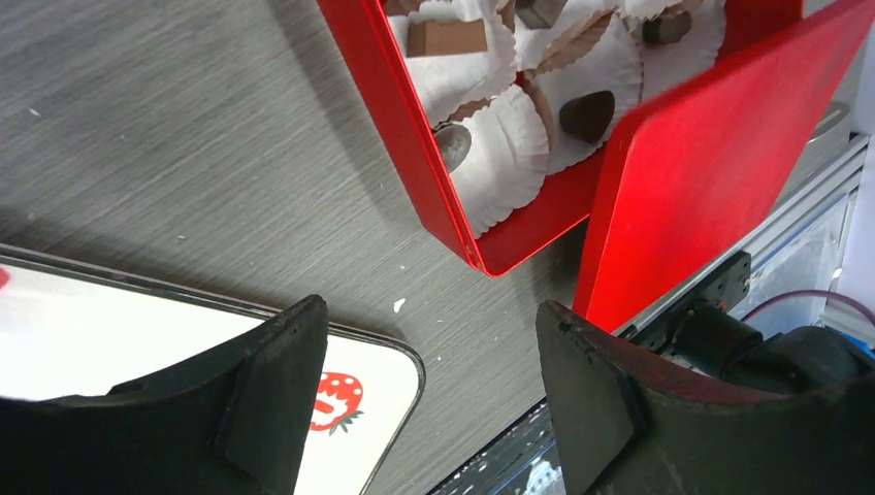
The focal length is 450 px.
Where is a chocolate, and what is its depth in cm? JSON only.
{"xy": [587, 112], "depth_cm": 27.1}
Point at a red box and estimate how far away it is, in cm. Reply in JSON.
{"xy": [676, 190], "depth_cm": 26.2}
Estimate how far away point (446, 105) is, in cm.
23.3
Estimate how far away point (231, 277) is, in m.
0.229
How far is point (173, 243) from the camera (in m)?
0.209
